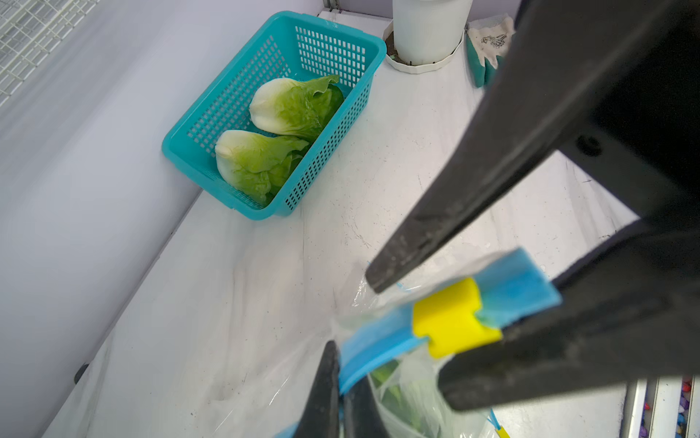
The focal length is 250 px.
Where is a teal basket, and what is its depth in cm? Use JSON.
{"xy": [325, 49], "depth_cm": 48.7}
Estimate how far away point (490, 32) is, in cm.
49.3
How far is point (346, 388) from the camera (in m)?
0.073
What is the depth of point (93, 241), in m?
0.391
